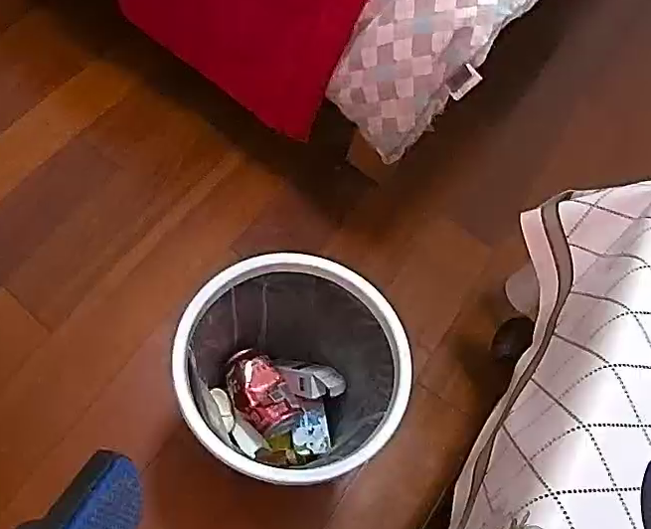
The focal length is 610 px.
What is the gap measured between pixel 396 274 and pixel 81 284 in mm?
509

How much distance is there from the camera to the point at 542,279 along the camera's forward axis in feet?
2.451

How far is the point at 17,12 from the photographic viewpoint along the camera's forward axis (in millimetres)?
1136

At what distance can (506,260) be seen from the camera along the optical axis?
106.9 centimetres

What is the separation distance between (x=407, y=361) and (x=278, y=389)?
0.197 meters

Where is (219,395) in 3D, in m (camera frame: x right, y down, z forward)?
(-0.140, 0.168, 0.774)

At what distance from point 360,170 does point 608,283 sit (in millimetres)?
588

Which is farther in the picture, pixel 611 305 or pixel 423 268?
pixel 423 268

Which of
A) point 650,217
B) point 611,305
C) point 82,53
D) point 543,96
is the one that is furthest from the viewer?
point 543,96

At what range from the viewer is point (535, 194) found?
3.824 feet

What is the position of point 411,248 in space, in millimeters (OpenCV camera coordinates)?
(148, -28, 1039)

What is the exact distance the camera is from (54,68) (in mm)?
1081

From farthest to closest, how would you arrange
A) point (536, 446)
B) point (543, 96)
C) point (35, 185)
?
point (543, 96) > point (35, 185) > point (536, 446)

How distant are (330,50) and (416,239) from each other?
373 mm

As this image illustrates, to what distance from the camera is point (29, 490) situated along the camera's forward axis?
2.398ft

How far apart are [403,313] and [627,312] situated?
0.476 meters

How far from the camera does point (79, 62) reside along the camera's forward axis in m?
1.099

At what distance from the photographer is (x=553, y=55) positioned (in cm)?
142.3

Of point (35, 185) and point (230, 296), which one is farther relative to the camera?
point (35, 185)

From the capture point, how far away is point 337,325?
0.726 metres

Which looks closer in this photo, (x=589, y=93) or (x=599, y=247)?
(x=599, y=247)

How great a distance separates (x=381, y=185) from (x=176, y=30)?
1.507ft

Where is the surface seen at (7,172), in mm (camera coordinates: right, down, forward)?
(-558, -159, 955)
